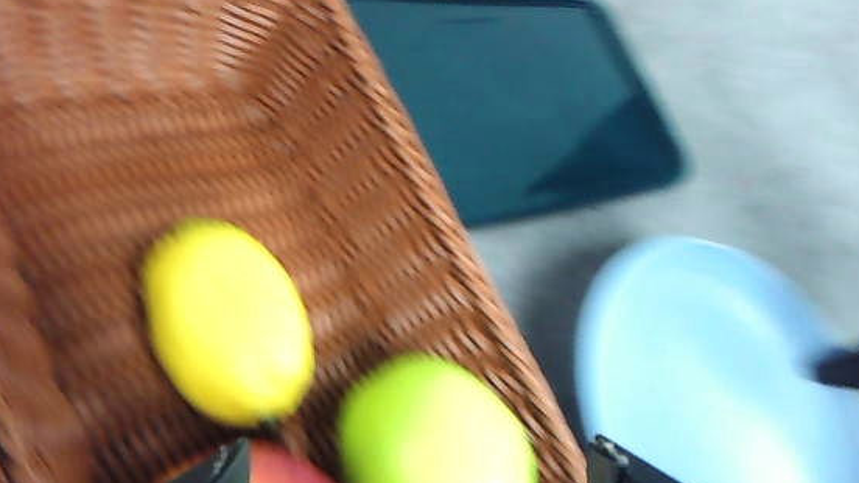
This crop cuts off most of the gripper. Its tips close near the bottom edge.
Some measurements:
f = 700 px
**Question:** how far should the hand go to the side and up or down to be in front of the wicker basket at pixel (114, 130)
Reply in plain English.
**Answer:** The in-plane displacement between the gripper axis and the wicker basket at pixel (114, 130) amounts to 0.13 meters to the left and 0.04 meters up.

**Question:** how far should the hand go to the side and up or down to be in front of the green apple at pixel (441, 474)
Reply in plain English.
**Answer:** The in-plane displacement between the gripper axis and the green apple at pixel (441, 474) amounts to 0.01 meters to the right and 0.06 meters down.

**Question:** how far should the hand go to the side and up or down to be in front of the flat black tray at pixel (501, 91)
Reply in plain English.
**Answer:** The in-plane displacement between the gripper axis and the flat black tray at pixel (501, 91) amounts to 0.05 meters to the right and 0.05 meters up.

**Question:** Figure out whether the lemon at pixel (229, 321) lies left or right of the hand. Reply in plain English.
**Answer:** From the hand's current position, the lemon at pixel (229, 321) is to the left.

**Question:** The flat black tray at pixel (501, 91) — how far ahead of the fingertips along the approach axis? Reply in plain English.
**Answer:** The fingertips would come level with the flat black tray at pixel (501, 91) after a forward move of 0.35 meters.

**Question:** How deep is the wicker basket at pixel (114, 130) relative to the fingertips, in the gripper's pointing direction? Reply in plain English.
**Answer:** Counting only the direction the gripper points, the wicker basket at pixel (114, 130) is ahead of the jaw tips by 0.20 meters.

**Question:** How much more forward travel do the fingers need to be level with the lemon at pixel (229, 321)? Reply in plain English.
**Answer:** In the gripper's forward direction, the gap from the tips to the lemon at pixel (229, 321) measures 0.11 meters.

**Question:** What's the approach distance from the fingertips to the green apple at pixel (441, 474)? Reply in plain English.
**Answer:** In the pointing direction, the distance still to close between the jaws and the green apple at pixel (441, 474) is 0.09 meters.

